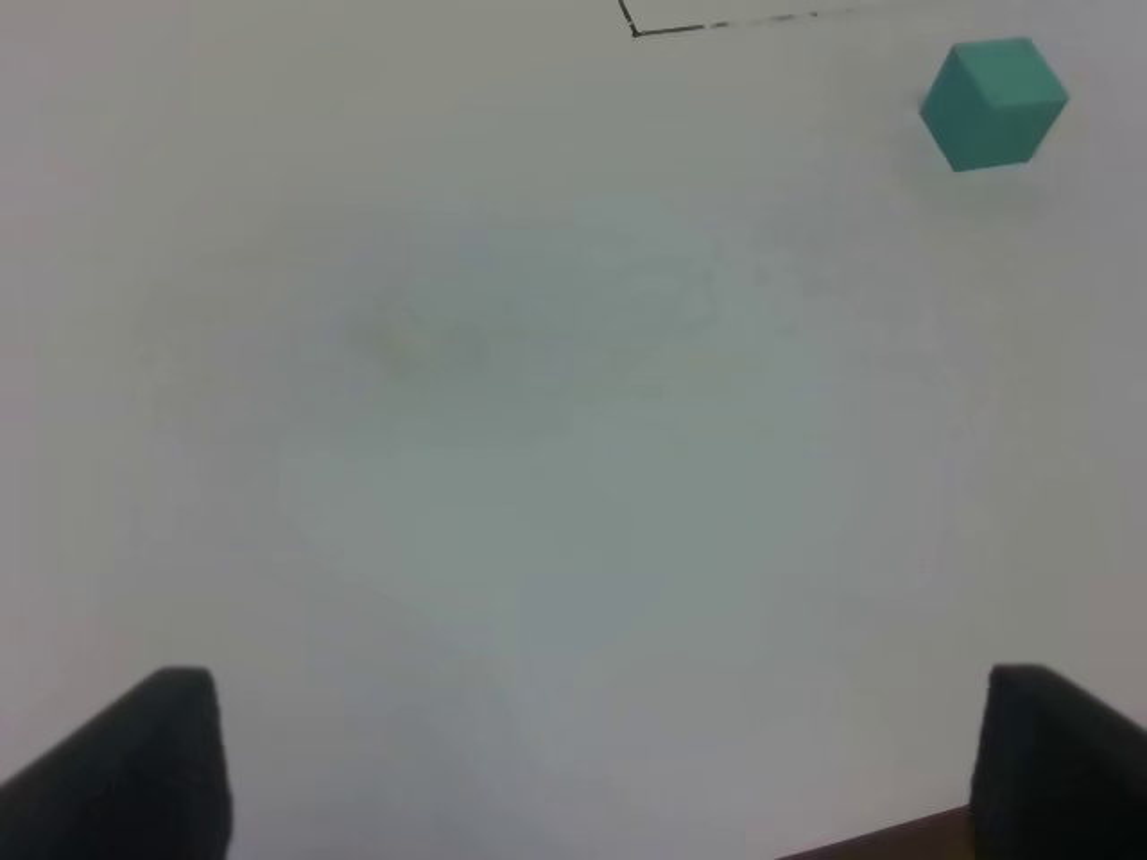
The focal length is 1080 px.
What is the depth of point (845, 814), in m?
0.339
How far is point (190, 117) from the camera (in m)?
0.463
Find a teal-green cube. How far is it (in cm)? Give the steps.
Pixel: (997, 97)
Edge pixels: (985, 42), (1003, 164)
Apparent span = sqrt((1003 - 985)^2 + (164 - 42)^2) = 123 px
Actual span ≈ 5.4 cm
Depth = focal length * actual span / apparent span = 1080 * 5.4 / 123 = 47.4 cm
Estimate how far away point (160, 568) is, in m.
0.358
